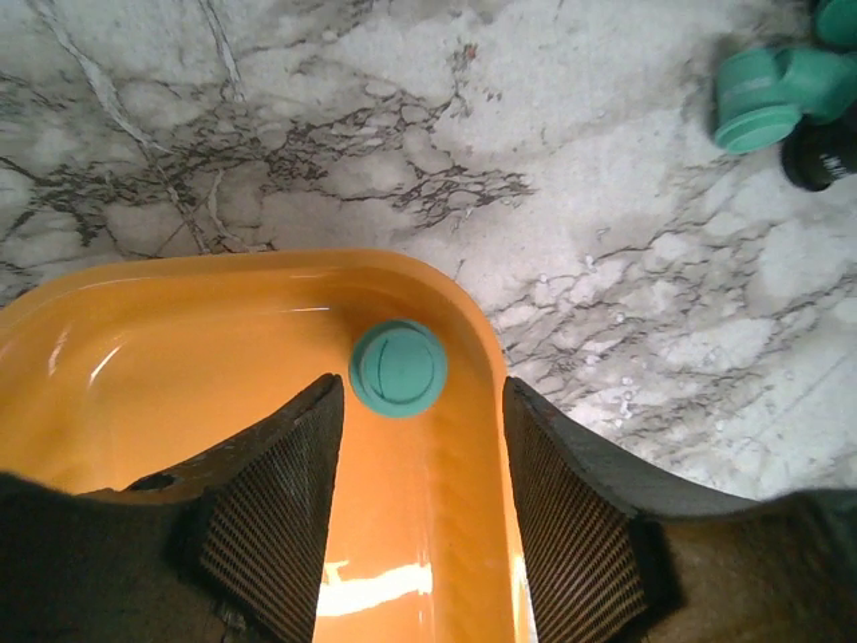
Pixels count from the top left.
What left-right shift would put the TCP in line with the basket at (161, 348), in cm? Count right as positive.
-9.9

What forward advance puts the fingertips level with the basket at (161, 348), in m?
0.042

